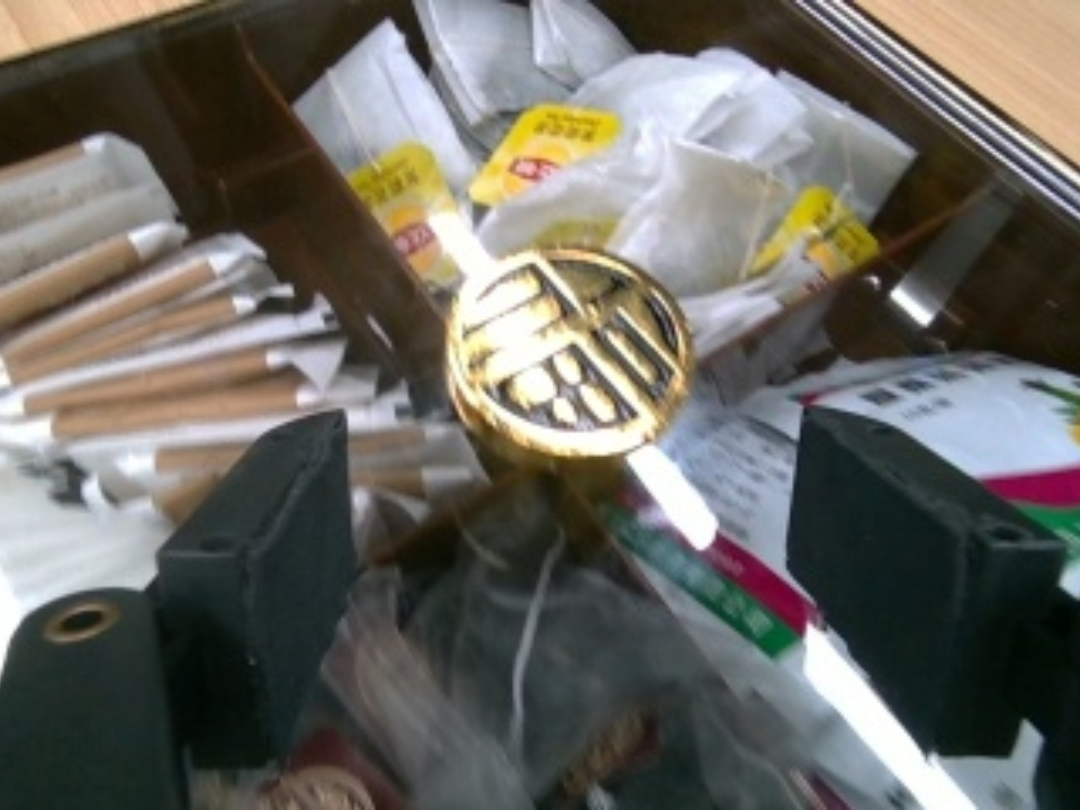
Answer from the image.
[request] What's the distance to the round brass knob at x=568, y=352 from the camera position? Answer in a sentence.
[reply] The depth of the round brass knob at x=568, y=352 is 9.6 cm.
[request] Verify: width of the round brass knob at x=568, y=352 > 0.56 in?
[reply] yes
